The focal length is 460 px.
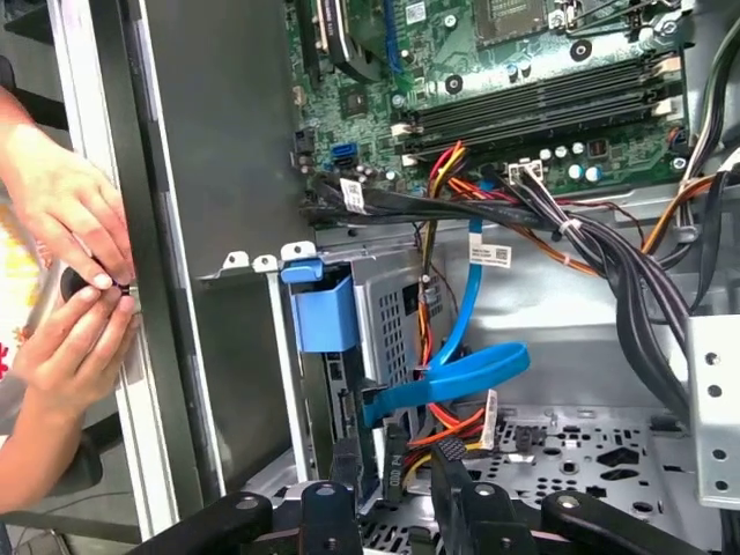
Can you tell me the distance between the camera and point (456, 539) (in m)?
0.11

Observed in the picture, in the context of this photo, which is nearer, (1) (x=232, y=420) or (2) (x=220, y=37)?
(1) (x=232, y=420)

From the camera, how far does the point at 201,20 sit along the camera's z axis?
0.25m

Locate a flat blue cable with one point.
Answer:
(463, 375)

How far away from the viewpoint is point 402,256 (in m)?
0.25

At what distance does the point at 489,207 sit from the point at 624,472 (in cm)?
15.6

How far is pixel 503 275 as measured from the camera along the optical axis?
314mm

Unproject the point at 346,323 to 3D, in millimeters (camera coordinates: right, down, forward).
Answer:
(-9, 17, 195)

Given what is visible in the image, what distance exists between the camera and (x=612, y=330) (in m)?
0.29

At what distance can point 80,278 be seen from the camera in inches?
16.63

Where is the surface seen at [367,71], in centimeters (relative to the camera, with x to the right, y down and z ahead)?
(0.0, -12.7, 27.5)

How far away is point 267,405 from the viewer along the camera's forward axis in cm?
27.6

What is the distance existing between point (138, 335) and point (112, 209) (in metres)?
0.13

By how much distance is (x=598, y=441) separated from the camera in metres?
0.27

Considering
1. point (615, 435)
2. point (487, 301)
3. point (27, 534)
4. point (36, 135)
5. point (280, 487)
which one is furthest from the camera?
point (27, 534)

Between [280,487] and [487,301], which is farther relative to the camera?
[487,301]

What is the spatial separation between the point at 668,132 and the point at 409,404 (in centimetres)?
21.6

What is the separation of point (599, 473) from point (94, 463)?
26.56 inches
